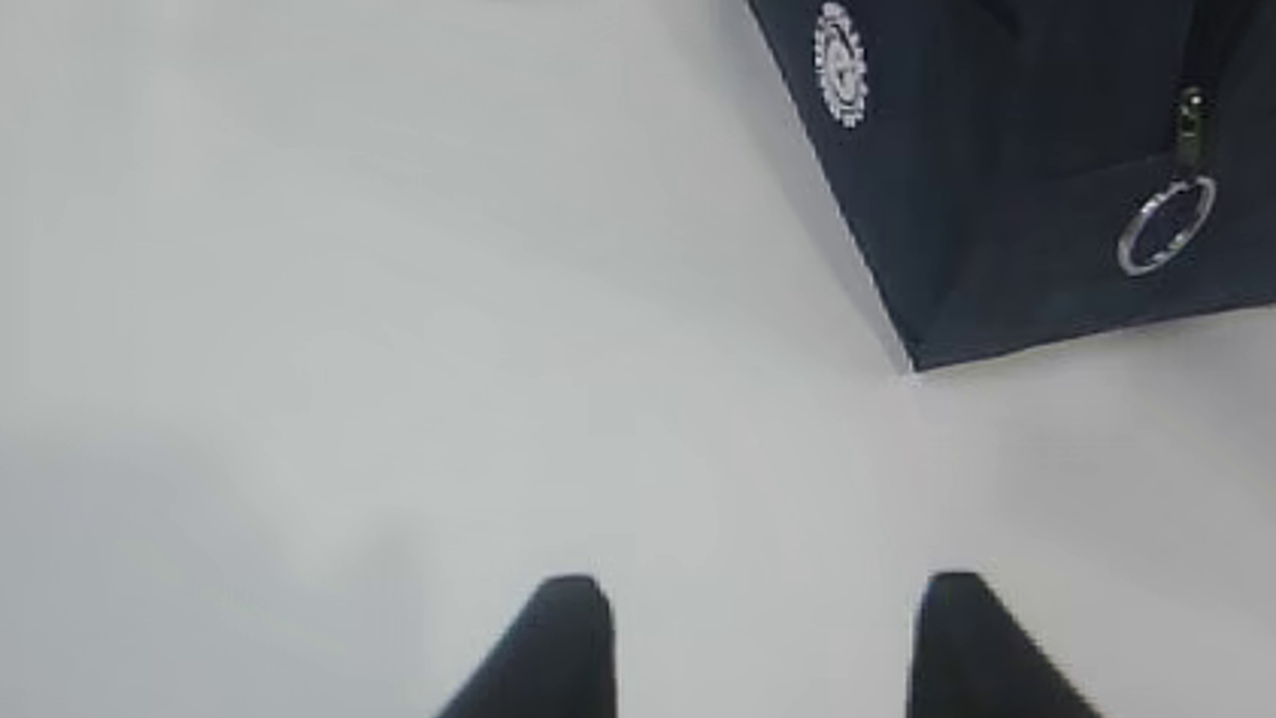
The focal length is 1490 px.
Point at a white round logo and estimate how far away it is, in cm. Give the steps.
Pixel: (838, 43)
Edge pixels: (834, 4), (847, 124)
Span in the image = sqrt((847 - 834)^2 + (124 - 4)^2) = 121 px
Real span: about 3.4 cm
Distance from the camera = focal length * real span / span in the image = 1490 * 3.4 / 121 = 41.9 cm
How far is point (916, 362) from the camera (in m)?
0.417
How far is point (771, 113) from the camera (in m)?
0.484
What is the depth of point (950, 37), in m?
0.346
